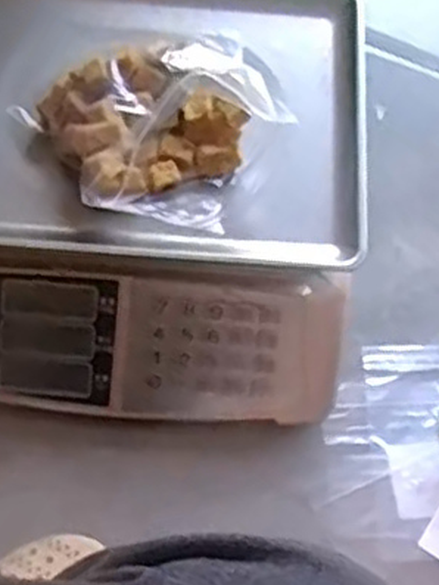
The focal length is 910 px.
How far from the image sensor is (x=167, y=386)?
71.6cm

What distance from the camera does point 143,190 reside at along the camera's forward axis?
66.6 cm

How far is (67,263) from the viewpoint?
682mm

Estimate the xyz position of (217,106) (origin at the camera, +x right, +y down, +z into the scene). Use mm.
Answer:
(-3, -135, 696)

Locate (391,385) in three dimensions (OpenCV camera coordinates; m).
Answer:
(0.141, 0.078, 0.772)

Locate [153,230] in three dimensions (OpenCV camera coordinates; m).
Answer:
(-0.049, -0.045, 0.679)

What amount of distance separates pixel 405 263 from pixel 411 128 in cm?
13.2

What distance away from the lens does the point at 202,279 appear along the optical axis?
2.286 ft

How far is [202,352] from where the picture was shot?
2.337 feet

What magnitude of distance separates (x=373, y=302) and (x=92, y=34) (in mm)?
320

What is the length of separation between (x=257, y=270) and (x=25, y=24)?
272 millimetres

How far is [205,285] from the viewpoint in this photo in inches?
27.47

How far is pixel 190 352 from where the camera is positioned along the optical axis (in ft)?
2.33

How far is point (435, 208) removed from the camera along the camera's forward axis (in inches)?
33.34

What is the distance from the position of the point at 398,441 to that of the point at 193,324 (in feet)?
0.65

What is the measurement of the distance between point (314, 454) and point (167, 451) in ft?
0.39

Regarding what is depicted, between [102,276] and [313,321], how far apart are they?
166 mm

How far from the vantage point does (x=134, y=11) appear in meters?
0.76
